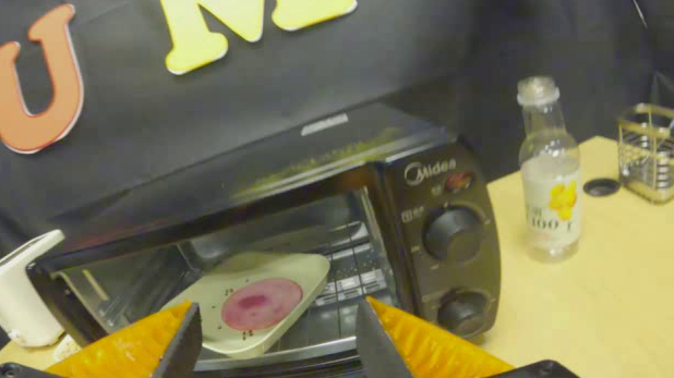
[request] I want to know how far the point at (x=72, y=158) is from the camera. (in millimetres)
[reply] ~550 mm
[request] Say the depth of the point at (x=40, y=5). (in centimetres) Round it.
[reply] ~46 cm
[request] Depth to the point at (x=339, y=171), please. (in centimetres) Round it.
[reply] ~19 cm
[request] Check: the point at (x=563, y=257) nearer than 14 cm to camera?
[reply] No
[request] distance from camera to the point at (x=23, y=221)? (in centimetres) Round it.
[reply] ~56 cm
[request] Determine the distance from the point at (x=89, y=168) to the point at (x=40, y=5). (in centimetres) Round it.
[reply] ~46 cm
